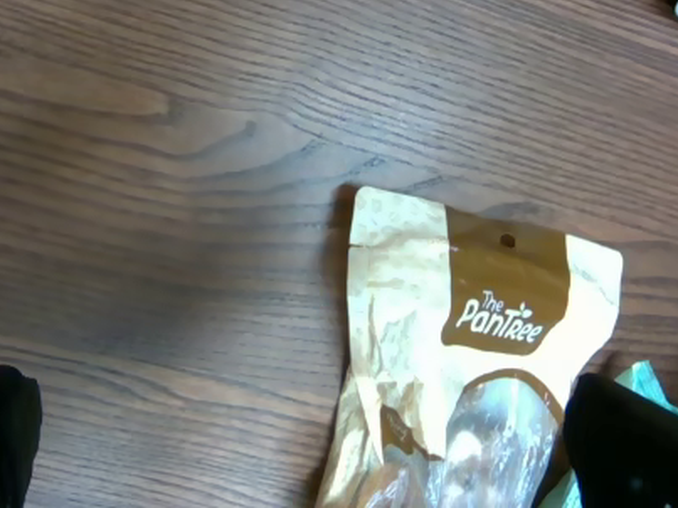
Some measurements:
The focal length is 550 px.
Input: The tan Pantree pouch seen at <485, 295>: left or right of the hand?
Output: right
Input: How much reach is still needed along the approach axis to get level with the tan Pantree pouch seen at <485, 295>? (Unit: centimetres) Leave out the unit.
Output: 12.3
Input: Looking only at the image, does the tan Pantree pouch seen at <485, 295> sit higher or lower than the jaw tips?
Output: higher
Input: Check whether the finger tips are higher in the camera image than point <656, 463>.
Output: yes
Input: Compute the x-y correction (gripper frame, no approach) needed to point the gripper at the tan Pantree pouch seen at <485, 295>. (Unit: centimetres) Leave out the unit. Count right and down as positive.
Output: [8.2, 6.5]
